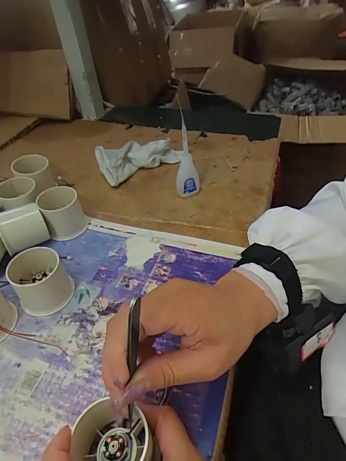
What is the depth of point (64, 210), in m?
0.37
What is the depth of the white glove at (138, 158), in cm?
51.2
